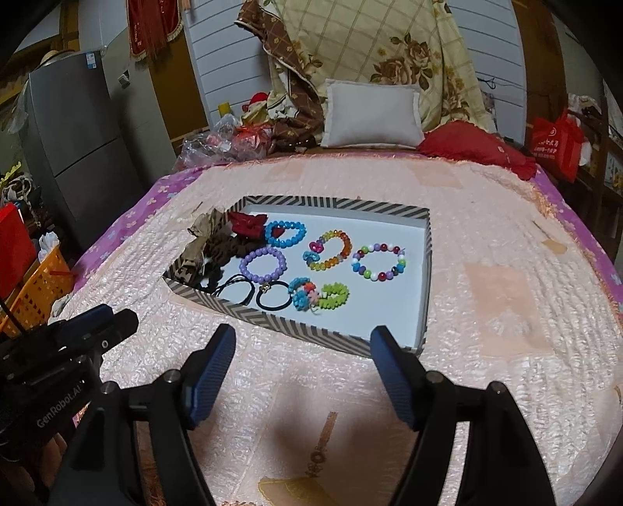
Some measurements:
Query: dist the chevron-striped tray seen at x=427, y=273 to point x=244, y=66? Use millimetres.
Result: roughly 1284 millimetres
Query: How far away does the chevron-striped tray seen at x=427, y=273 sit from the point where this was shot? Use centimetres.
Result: roughly 24.0 centimetres
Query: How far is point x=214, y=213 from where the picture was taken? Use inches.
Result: roughly 14.4 inches
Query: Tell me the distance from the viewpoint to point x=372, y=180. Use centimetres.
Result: roughly 48.3 centimetres
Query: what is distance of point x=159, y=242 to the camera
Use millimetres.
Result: roughly 458 millimetres
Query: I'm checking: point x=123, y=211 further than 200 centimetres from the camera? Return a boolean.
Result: false
